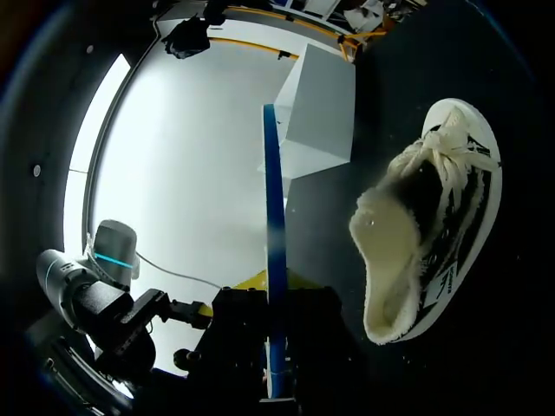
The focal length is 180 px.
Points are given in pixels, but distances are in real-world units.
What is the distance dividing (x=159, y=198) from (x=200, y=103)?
95.1cm

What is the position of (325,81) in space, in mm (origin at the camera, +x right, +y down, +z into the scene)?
(106, -270, 325)

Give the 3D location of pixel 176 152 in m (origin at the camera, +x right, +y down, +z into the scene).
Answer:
(-0.889, -0.460, 1.393)

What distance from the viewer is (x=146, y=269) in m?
1.345

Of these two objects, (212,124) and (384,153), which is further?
(212,124)

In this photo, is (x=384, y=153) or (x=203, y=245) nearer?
(x=384, y=153)

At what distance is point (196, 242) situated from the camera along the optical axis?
1465mm

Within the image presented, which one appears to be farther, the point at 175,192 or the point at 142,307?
the point at 175,192

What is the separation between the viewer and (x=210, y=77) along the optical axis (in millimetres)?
1405

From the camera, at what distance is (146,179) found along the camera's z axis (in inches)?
52.84

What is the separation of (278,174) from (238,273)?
163.6cm

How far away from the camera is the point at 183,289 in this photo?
56.43 inches

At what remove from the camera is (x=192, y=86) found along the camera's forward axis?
1374mm

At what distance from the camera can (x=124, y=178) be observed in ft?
4.208

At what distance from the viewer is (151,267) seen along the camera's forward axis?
1.358 metres

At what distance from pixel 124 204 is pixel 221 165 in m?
1.053

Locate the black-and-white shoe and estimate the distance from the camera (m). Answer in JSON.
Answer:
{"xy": [434, 233], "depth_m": 0.076}

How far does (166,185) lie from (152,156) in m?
0.328
